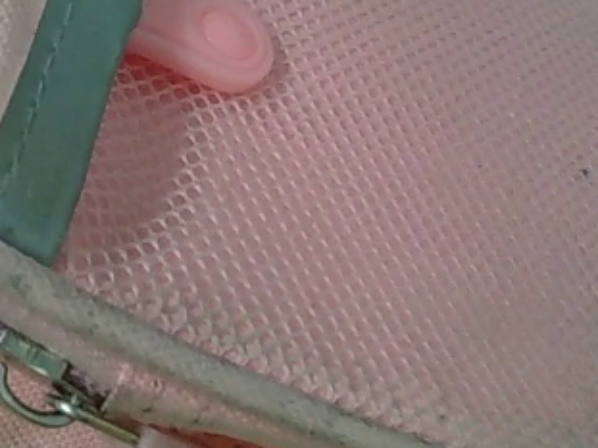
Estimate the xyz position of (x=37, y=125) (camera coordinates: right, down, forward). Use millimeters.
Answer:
(-28, -11, 79)

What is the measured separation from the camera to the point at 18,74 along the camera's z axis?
0.080 m

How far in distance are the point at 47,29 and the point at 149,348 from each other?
3.8 centimetres

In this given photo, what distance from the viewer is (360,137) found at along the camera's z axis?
0.107m

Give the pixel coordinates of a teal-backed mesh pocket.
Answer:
(364, 54)

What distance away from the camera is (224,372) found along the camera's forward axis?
8.1 cm

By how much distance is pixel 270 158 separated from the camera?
9.9 cm

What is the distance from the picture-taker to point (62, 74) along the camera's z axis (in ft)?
0.272

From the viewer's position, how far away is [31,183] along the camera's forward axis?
77 millimetres

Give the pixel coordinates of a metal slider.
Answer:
(41, 385)

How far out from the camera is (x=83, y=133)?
8.2cm

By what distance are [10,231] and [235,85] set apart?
0.037 metres

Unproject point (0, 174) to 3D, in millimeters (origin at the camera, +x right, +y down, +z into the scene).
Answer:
(-31, -5, 75)

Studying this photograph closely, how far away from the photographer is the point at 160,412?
8.2cm
